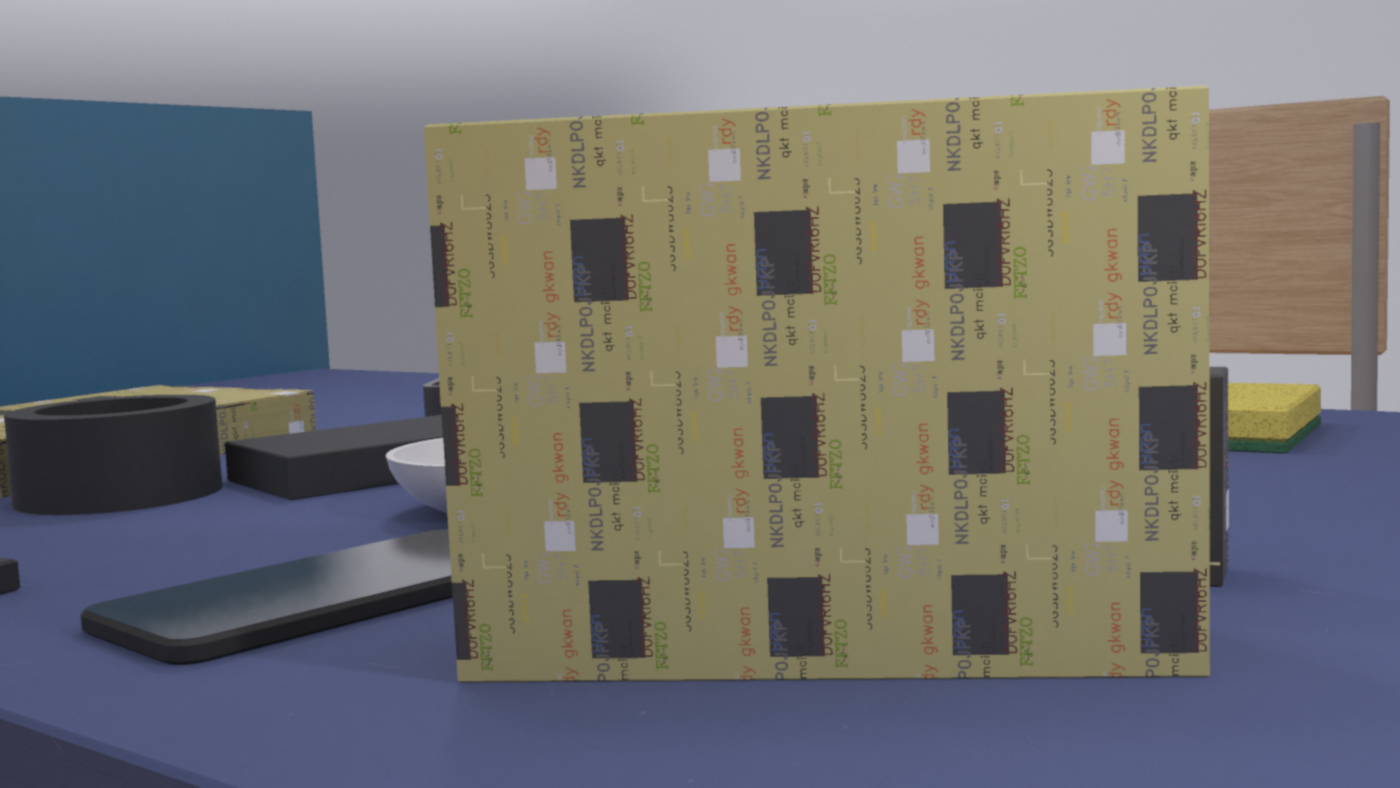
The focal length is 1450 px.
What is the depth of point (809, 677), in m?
0.41
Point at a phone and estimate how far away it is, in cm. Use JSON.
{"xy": [277, 601], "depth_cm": 49.4}
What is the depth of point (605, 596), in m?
0.41
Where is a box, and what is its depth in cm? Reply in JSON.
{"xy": [828, 390], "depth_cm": 40.0}
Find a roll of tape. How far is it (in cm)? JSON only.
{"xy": [113, 454], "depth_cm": 72.0}
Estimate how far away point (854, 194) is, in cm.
39.3
